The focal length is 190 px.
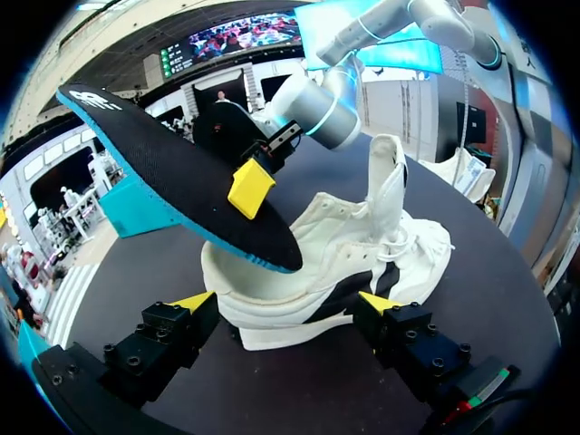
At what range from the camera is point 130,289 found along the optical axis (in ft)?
0.841

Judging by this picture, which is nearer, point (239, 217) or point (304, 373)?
point (239, 217)

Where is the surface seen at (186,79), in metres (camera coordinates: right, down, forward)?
(-3.698, -5.188, 4.774)

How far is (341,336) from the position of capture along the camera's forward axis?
0.171m

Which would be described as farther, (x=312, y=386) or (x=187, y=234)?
(x=187, y=234)

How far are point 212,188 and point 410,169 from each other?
0.542m

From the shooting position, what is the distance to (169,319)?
0.188 ft

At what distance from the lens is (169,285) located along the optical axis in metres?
0.260

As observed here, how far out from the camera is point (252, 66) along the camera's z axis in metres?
4.964

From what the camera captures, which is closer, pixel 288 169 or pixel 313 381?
pixel 313 381

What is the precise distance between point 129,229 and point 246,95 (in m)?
7.028

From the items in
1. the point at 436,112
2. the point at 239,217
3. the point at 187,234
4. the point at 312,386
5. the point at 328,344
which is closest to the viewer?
the point at 239,217

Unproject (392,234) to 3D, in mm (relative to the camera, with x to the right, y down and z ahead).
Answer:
(81, 9, 132)

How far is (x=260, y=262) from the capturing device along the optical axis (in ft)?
0.333

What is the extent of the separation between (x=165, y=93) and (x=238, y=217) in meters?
8.183

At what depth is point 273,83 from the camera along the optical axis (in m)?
5.450

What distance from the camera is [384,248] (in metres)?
0.138

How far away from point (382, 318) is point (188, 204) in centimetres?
10.6

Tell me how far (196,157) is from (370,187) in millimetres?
146

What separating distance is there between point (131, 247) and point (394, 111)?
4.448 m

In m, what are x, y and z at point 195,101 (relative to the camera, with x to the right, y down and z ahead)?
(-3.419, -4.462, 5.432)

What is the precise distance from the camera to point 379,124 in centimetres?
380.6

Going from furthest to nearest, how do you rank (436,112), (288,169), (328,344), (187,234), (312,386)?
(436,112)
(288,169)
(187,234)
(328,344)
(312,386)
